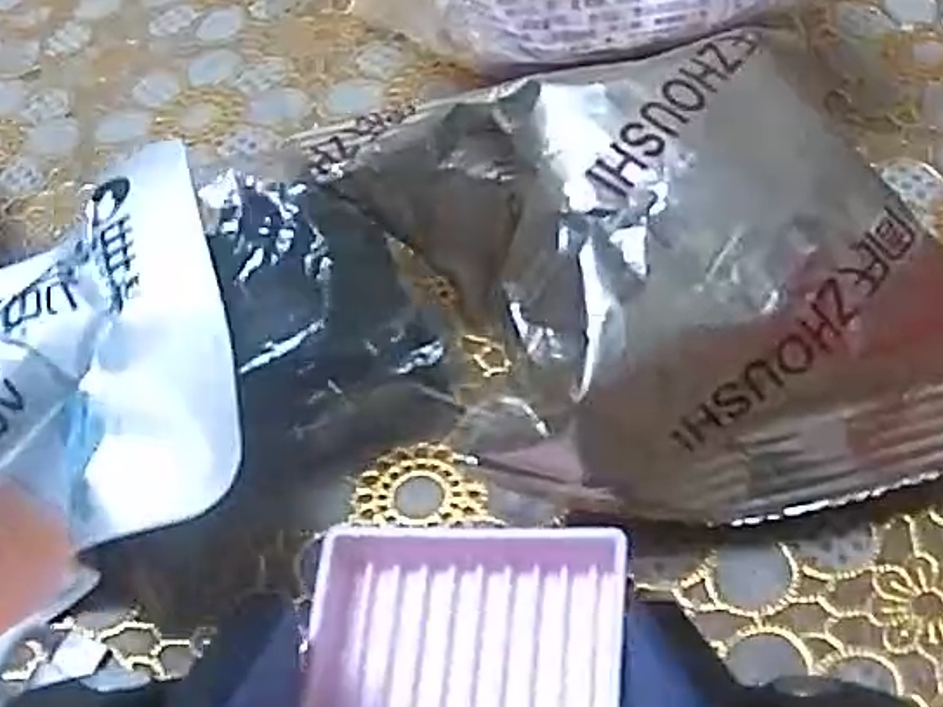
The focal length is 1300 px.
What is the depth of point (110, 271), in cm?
19.0
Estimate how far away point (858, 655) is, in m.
0.171
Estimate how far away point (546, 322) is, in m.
0.174
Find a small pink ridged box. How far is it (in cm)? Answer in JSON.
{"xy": [461, 657], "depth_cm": 14.5}
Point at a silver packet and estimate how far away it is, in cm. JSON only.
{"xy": [731, 320], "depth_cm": 16.7}
